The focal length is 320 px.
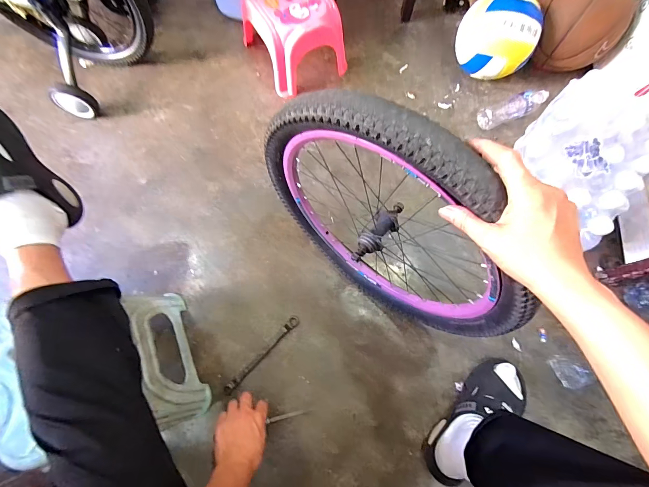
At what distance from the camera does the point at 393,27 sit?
1.04 m

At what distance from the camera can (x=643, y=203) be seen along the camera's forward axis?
29.59 inches

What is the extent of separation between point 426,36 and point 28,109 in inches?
49.26

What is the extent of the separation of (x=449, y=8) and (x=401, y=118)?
1.03 meters

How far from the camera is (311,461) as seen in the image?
65.9 cm

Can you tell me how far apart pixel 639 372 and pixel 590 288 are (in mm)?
66

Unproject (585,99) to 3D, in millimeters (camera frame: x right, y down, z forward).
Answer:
(607, -335, 741)

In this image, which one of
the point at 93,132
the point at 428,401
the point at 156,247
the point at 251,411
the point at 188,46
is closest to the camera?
the point at 251,411

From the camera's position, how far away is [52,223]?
54.2cm

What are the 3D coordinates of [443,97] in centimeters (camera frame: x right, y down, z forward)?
(35.3, -43.3, 94.6)

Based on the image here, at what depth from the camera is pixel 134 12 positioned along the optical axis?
0.82m

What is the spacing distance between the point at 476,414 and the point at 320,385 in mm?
313

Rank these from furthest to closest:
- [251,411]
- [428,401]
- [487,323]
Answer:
[428,401], [251,411], [487,323]

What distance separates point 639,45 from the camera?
0.82 metres

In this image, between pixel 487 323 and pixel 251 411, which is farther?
pixel 251 411

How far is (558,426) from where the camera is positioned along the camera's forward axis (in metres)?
0.68

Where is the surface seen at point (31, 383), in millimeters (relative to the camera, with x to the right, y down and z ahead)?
(-393, 188, 428)

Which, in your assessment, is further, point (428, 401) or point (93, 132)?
point (93, 132)

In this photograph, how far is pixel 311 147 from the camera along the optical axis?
903mm

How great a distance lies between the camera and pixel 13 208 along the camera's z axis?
1.553ft

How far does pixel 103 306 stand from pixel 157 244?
0.33 m

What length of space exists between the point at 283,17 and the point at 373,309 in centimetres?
76.9

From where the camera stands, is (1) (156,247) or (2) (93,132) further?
(2) (93,132)
